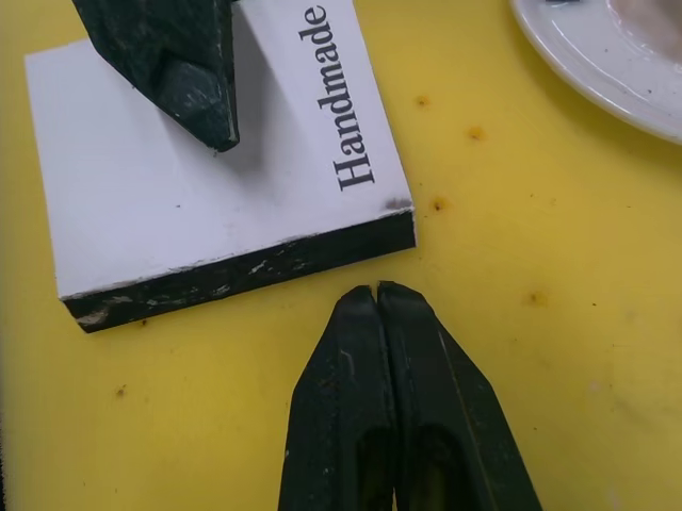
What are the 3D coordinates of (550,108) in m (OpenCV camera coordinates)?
(0.059, -0.041, 0.114)

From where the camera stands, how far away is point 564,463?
3.40 inches

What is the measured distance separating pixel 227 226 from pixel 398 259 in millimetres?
42

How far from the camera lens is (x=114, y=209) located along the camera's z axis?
0.324 ft

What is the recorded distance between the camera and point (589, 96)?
104mm

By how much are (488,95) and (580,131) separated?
26 mm

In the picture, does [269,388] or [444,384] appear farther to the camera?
[269,388]

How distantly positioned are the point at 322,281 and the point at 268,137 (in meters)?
0.04

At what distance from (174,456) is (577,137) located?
0.422ft

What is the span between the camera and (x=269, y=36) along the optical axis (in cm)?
10.7

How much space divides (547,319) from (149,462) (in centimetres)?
9.7

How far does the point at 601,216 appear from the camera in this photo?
0.10 metres

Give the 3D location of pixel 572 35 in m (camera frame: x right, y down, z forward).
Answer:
(0.062, -0.058, 0.108)

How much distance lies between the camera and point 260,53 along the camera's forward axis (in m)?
0.11

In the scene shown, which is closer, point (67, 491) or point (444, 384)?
point (444, 384)

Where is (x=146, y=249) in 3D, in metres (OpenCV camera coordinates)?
(-0.044, -0.001, 0.096)

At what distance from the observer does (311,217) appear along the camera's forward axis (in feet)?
0.31

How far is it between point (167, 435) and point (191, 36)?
8.5 cm

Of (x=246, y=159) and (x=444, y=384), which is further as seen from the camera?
(x=246, y=159)

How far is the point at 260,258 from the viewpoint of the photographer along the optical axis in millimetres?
96

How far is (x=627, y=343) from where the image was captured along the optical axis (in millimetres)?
93
